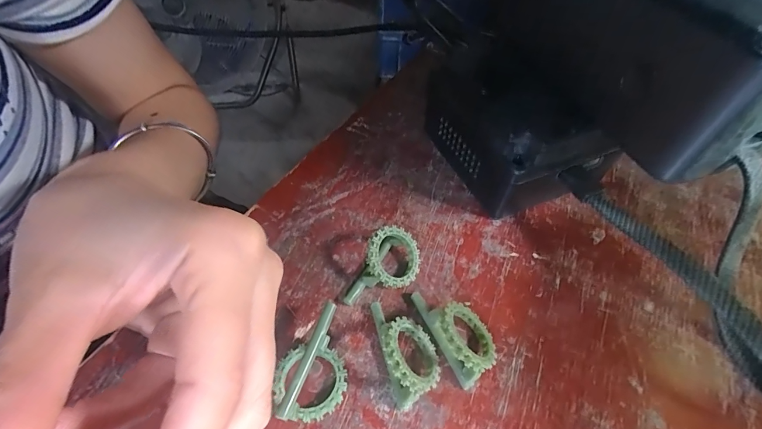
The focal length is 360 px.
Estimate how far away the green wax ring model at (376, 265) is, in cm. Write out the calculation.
Opposite edges: (387, 225), (352, 304)
True size ≈ 3.7 cm
Apparent size = sqrt((387 - 352)^2 + (304 - 225)^2) = 86 px
Depth = focal length * true size / apparent size = 360 * 3.7 / 86 = 15.5 cm
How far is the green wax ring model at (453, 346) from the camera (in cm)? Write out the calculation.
Opposite edges: (414, 291), (469, 388)
True size ≈ 4.3 cm
Apparent size = sqrt((469 - 414)^2 + (388 - 291)^2) = 112 px
Depth = focal length * true size / apparent size = 360 * 4.3 / 112 = 13.8 cm
